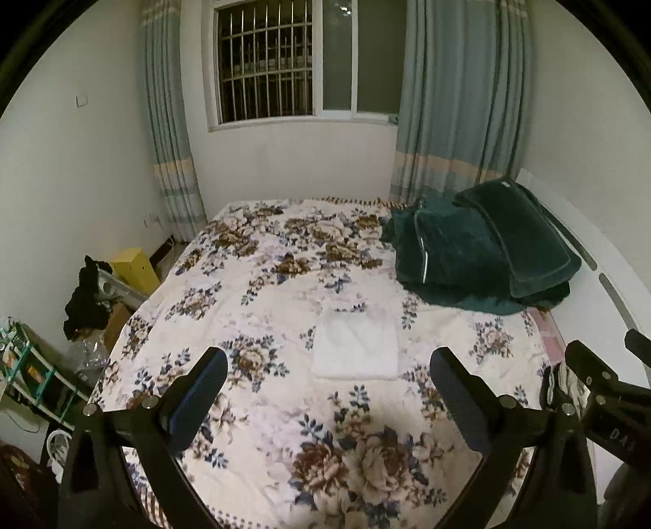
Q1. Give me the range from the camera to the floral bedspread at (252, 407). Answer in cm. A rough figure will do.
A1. 59 cm

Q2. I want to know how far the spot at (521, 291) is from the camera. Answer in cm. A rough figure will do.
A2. 78 cm

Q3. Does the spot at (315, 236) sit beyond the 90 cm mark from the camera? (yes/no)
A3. yes

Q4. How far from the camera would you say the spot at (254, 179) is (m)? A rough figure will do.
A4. 1.70 m

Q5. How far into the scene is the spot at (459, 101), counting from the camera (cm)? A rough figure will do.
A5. 108 cm

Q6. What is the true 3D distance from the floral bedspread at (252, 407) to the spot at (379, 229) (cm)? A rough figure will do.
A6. 99 cm

